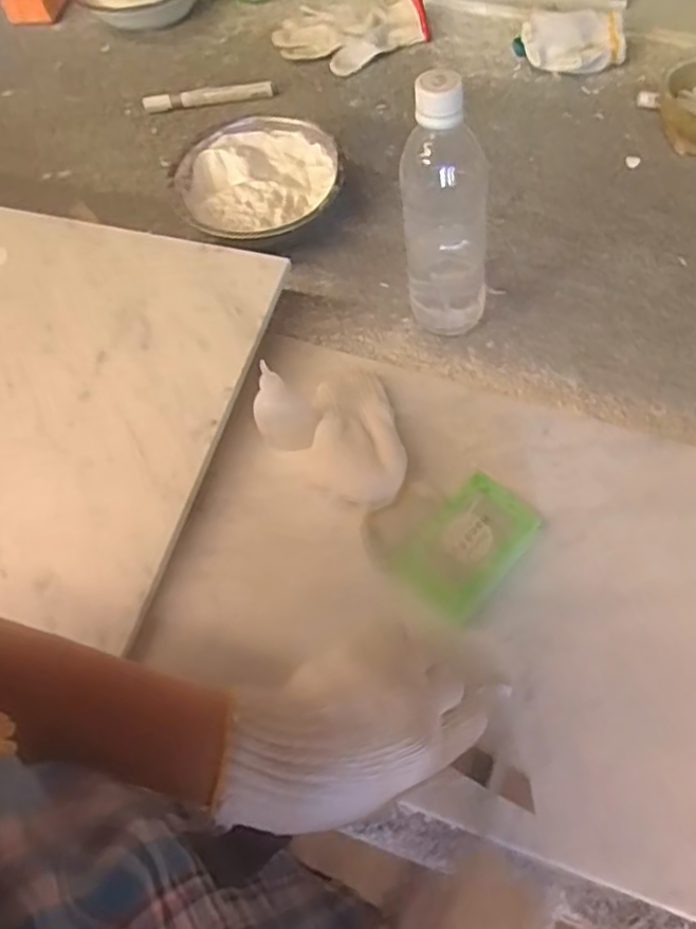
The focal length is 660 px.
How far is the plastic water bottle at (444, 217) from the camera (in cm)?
49.1
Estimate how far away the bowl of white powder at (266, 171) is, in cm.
63.8
